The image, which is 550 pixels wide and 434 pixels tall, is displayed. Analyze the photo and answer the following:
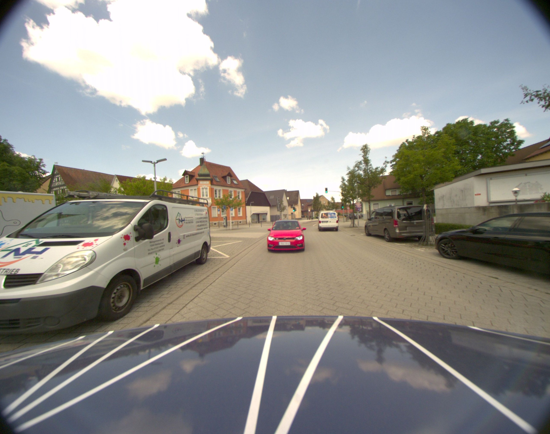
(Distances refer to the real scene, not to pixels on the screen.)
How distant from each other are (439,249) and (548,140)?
3975 cm

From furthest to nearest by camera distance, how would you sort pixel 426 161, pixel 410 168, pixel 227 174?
pixel 227 174 > pixel 410 168 > pixel 426 161

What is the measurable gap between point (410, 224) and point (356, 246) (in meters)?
2.70

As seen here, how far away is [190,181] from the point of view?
119ft

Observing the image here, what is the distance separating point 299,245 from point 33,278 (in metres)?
7.76

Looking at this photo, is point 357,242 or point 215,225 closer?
point 357,242

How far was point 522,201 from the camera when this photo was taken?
9.38 metres

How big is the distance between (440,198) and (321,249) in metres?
9.70

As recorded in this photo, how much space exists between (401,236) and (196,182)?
3356 cm

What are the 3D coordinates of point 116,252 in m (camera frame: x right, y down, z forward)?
(-2.41, 0.54, 2.97)

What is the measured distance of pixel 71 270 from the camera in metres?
2.61

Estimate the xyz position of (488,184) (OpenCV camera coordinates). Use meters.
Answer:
(10.98, -1.66, 10.09)

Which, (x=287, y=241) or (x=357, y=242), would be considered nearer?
(x=287, y=241)

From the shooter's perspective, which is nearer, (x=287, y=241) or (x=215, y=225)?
(x=287, y=241)

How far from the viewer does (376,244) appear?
10786mm

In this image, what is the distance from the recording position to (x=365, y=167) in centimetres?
1531

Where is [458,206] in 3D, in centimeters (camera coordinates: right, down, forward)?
(1087, -60, 1160)

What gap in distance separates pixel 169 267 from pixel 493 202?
14789mm

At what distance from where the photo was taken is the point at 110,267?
2.85 m

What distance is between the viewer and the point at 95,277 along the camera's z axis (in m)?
2.63

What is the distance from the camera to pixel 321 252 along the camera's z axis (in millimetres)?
9102

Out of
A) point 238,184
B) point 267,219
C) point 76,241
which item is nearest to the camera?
point 76,241

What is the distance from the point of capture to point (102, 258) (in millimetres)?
2771
